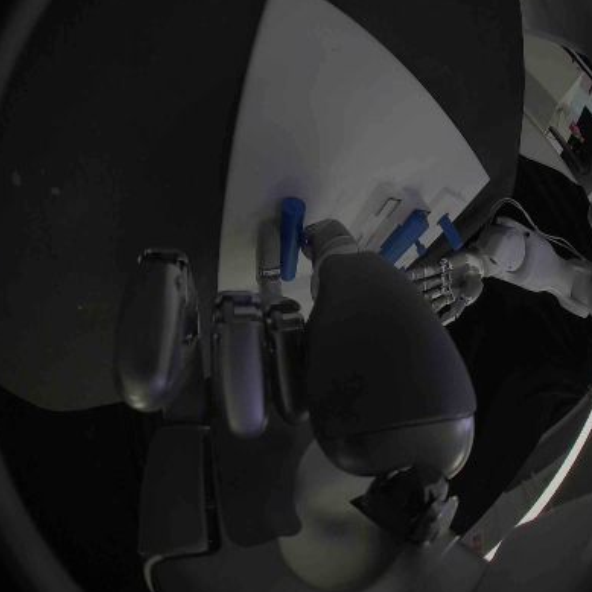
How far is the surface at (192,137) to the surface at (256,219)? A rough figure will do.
approximately 2 inches
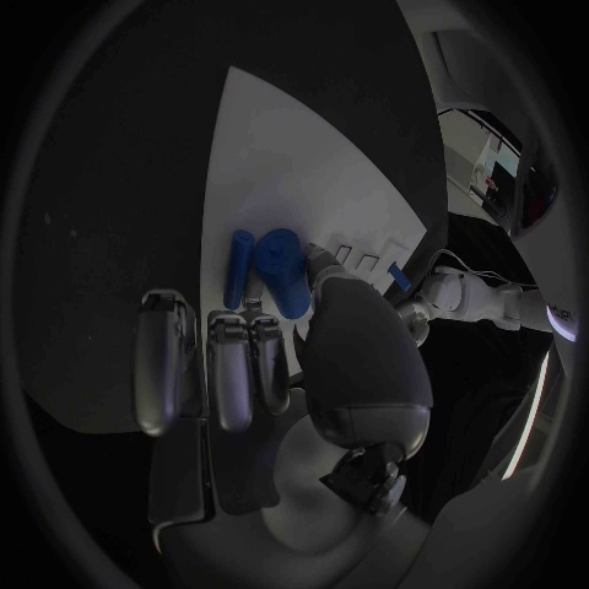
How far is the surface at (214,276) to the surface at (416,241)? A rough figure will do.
approximately 12 inches
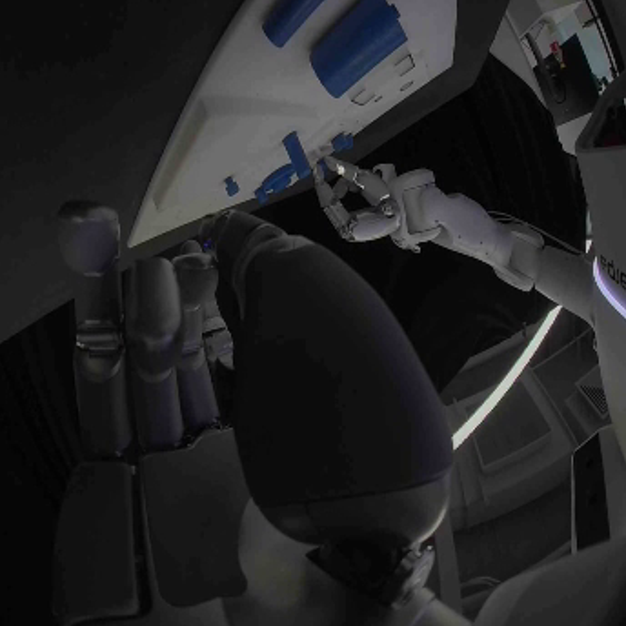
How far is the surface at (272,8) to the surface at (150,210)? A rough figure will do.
approximately 7 inches
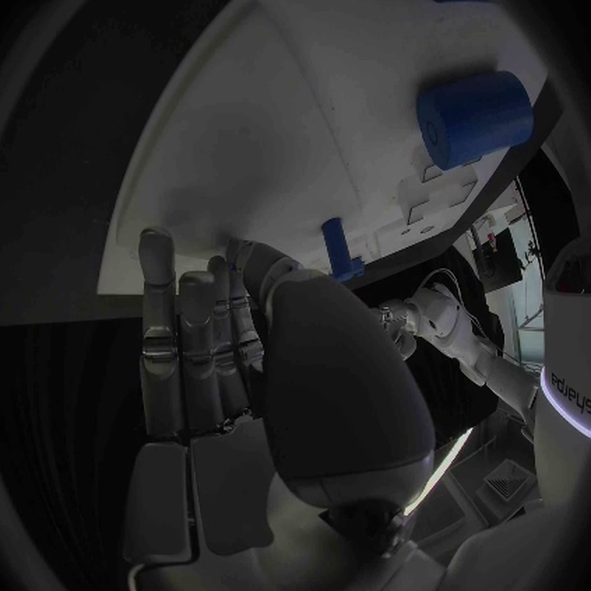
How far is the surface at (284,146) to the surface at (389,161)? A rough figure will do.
approximately 3 inches
